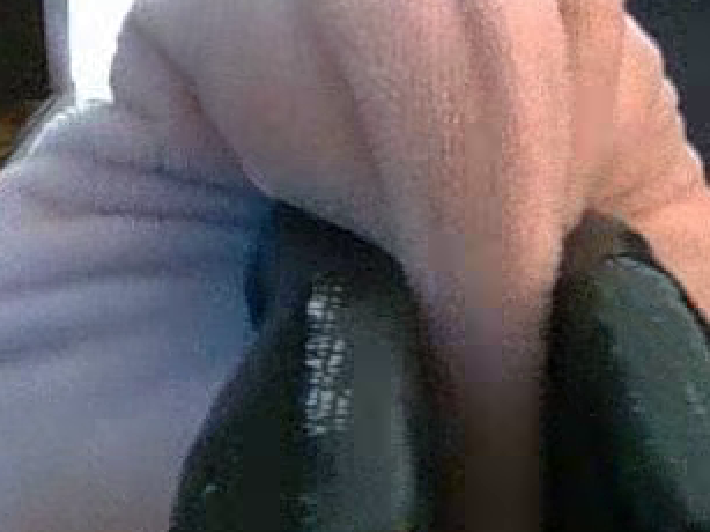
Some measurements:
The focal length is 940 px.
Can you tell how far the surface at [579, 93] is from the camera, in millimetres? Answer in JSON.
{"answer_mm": 84}
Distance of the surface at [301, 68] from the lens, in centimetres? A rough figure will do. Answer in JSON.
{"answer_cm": 8}
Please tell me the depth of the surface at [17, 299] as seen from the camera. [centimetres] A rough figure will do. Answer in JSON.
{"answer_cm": 11}
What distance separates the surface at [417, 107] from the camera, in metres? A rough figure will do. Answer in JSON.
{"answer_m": 0.07}
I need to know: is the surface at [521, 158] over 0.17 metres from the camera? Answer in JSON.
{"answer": false}
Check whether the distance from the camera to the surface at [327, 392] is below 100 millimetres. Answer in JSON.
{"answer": true}
